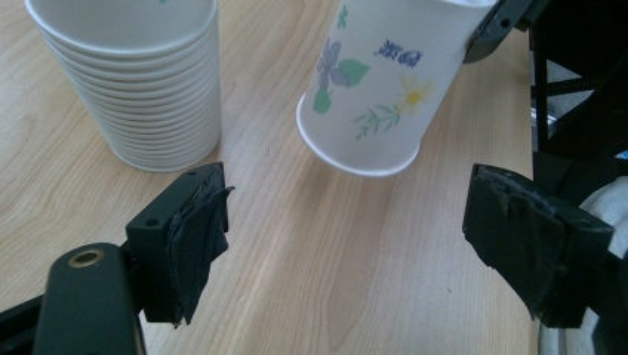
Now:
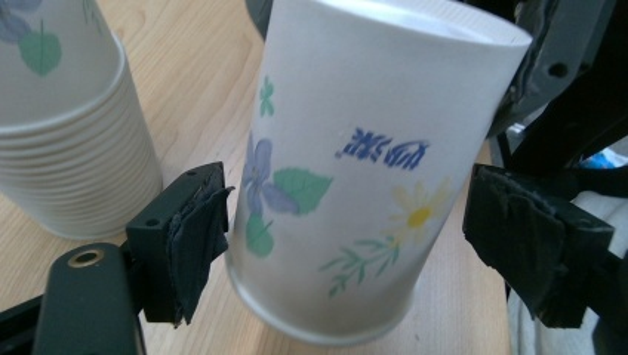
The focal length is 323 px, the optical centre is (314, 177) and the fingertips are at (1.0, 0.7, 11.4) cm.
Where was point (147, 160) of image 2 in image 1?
[215, 102]
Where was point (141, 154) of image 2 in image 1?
[213, 95]
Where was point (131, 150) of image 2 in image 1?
[207, 89]
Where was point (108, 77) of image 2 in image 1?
[202, 17]
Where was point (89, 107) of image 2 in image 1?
[183, 42]
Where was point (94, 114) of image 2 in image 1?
[185, 49]
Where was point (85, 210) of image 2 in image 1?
[160, 142]
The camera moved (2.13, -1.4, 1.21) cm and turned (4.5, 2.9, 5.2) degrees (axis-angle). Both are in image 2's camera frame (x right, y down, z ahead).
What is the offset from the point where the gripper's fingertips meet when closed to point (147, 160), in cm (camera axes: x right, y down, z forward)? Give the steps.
Match in image 1: (215, 102)
Lens distortion: small
Without the rotation = (215, 102) rotated by (-4.5, -2.9, -5.2) degrees = (193, 137)
Parallax in x = 193 - 147 = 46 px
Pixels from centre = 193 - 314 = -121 px
Depth = (focal length * move right - pixels from centre * move ahead) / parallax = (323 * 2.13 - (-121) * 1.21) / 46 = (687.99 - (-146.41)) / 46 = 834.4 / 46 = 18.1 cm
Right of the camera = (x - centre x) * depth / focal length = (147 - 314) * 18.1 / 323 = -9.4 cm
Down from the camera = (y - centre y) * depth / focal length = (160 - 177) * 18.1 / 323 = -1.0 cm
Offset = (right, down, depth) - fingertips = (-9.4, -1.0, 18.1) - (1.0, 0.7, 11.4) = (-10.4, -1.7, 6.7) cm
Would the fingertips close on that exact spot? no
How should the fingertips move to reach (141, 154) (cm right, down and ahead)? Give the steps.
Match in image 1: (213, 95)
Lens distortion: small
Without the rotation = (213, 95) rotated by (-4.5, -2.9, -5.2) degrees = (191, 130)
Parallax in x = 191 - 141 = 50 px
Pixels from centre = 191 - 314 = -123 px
Depth = (focal length * move right - pixels from centre * move ahead) / parallax = (323 * 2.13 - (-123) * 1.21) / 50 = (687.99 - (-148.83)) / 50 = 836.82 / 50 = 16.7 cm
Right of the camera = (x - centre x) * depth / focal length = (141 - 314) * 16.7 / 323 = -8.9 cm
Down from the camera = (y - centre y) * depth / focal length = (154 - 177) * 16.7 / 323 = -1.2 cm
Offset = (right, down, depth) - fingertips = (-8.9, -1.2, 16.7) - (1.0, 0.7, 11.4) = (-9.9, -1.9, 5.3) cm
Would the fingertips close on that exact spot? no
